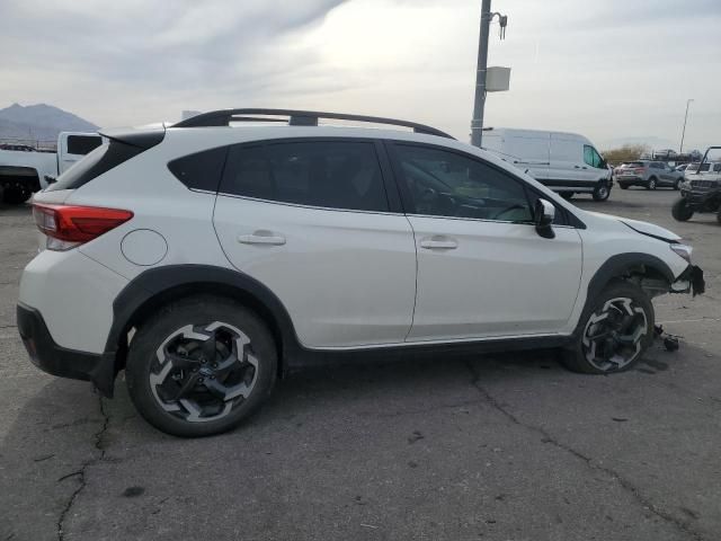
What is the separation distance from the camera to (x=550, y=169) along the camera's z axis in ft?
70.3

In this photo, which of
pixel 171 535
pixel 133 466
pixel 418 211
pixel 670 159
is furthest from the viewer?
pixel 670 159

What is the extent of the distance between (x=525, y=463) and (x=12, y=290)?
233 inches

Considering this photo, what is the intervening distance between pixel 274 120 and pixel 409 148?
863mm

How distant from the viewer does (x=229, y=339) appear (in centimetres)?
328

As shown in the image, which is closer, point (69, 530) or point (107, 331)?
point (69, 530)

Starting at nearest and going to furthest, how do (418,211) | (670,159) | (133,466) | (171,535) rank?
1. (171,535)
2. (133,466)
3. (418,211)
4. (670,159)

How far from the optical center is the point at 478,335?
12.8ft

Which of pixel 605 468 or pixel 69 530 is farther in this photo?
pixel 605 468

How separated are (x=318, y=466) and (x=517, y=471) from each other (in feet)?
3.28

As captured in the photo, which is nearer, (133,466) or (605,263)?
(133,466)

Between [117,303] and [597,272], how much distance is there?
10.2 ft

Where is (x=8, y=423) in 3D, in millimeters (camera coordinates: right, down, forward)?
(-1978, 858, 3348)

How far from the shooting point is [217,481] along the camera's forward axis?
284cm

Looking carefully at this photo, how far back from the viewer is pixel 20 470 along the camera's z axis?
287 cm

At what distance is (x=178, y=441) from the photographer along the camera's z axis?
10.5 ft

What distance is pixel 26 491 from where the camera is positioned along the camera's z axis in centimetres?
269

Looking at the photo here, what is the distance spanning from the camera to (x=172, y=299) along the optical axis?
3.15 metres

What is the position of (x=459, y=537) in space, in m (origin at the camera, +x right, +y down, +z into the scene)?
(0.41, 1.10, 2.46)

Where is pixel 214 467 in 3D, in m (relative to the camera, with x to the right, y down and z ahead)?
(-0.73, 0.98, 2.97)

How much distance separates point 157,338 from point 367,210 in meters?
1.37

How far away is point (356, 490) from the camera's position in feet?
9.14

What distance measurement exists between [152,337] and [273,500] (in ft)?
3.43
